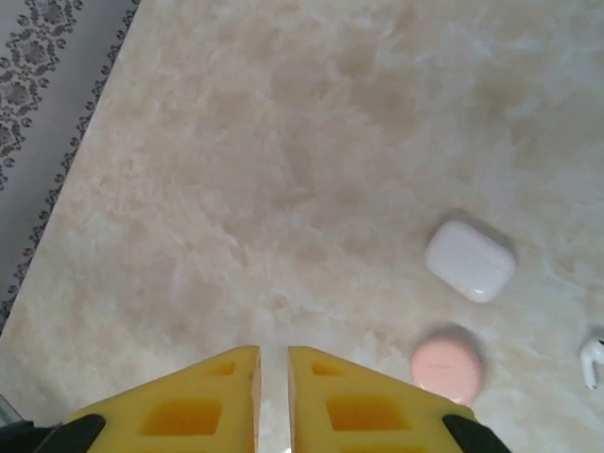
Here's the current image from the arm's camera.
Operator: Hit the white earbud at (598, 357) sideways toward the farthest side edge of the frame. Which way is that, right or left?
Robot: left
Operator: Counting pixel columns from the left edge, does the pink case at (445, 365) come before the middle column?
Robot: no
